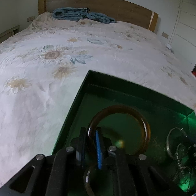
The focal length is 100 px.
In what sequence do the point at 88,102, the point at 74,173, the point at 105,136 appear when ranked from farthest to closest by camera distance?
the point at 88,102 → the point at 105,136 → the point at 74,173

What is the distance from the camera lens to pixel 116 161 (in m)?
0.058

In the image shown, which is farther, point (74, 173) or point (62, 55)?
point (62, 55)

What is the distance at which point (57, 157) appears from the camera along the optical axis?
0.058 metres

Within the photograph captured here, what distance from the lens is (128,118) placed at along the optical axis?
15.7cm

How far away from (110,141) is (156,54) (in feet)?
2.010

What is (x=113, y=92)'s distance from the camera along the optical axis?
0.631 ft

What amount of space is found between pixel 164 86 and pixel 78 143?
290 millimetres

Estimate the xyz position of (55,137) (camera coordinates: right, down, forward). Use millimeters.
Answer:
(-58, 54, 120)

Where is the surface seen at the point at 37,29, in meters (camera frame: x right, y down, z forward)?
(-0.586, -0.710, 0.679)

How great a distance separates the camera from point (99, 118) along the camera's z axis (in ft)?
0.382

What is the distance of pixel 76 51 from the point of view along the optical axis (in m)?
0.305

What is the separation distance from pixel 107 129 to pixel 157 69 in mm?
331

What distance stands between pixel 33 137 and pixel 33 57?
0.270 meters

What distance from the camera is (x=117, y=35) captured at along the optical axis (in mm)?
604

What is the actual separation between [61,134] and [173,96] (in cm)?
30.0

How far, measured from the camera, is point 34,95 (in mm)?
158

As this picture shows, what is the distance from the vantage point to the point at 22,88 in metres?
0.166

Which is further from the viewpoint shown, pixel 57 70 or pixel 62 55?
pixel 62 55

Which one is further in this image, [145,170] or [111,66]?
[111,66]

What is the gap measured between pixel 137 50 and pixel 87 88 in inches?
16.23

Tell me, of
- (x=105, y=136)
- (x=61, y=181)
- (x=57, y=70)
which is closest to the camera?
(x=61, y=181)

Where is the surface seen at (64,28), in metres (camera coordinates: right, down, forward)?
(-0.276, -0.611, 0.661)
